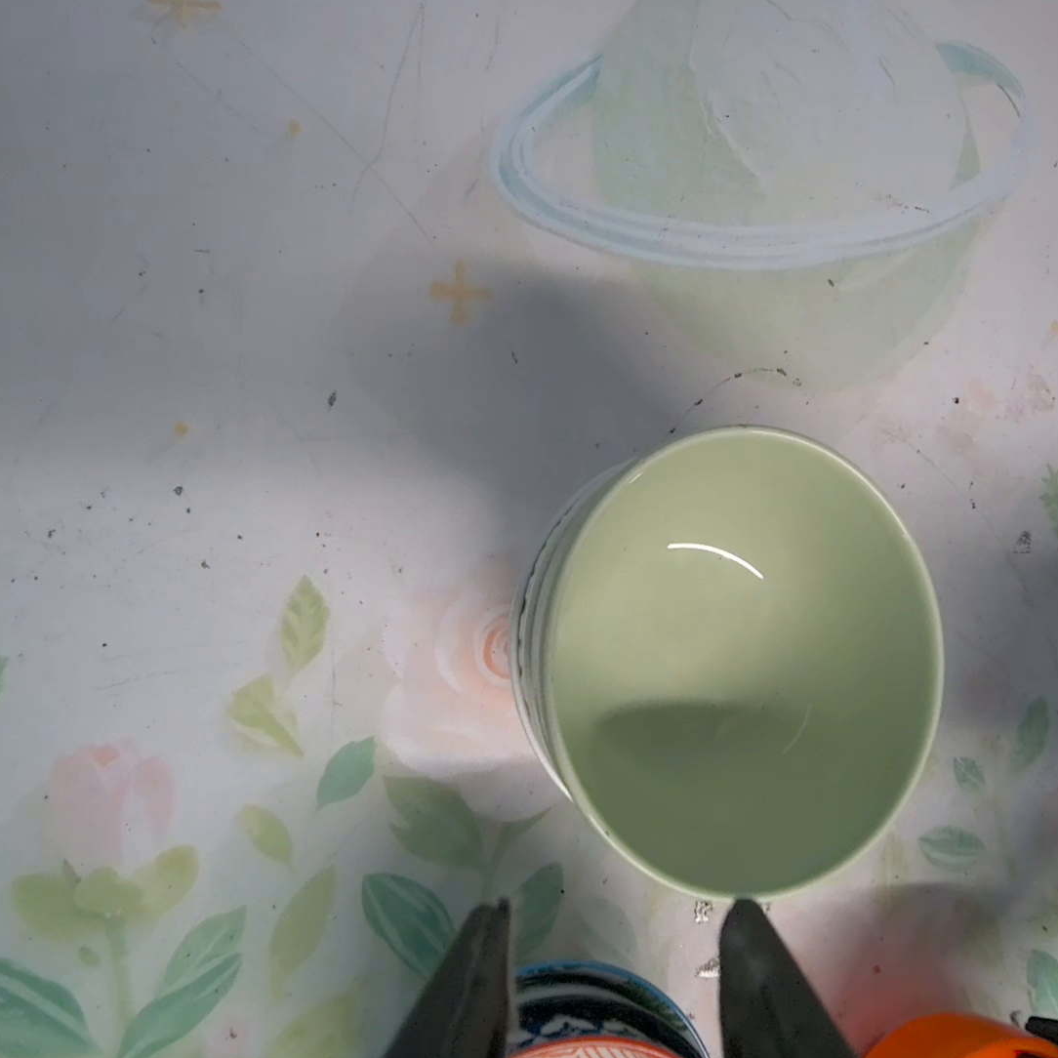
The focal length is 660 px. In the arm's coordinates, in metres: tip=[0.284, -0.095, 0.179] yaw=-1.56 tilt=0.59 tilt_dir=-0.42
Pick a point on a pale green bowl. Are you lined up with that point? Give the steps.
Pale green bowl: at (743, 553)
Where the gripper would land: (500, 705)
Error right in the image ≈ 0.094 m
Error up in the image ≈ 0.054 m
Image right, in the arm's axes = (cos(yaw), sin(yaw)) = (cos(-1.56), sin(-1.56)) = (0.011, -1.000)
Image up, in the arm's axes = (-sin(yaw), cos(yaw)) = (1.000, 0.011)
Move = error right × image right + error up × image up = 0.094 × (0.011, -1.000) + 0.054 × (1.000, 0.011) = (0.055, -0.093) m
New position = tip + move = (0.284, -0.095) + (0.055, -0.093) = (0.339, -0.188) m
Distance to move = √(0.055² + (-0.093)²) = 0.108 m
Lined up (within 0.02 m)? 0.108 ≥ 0.02, so no
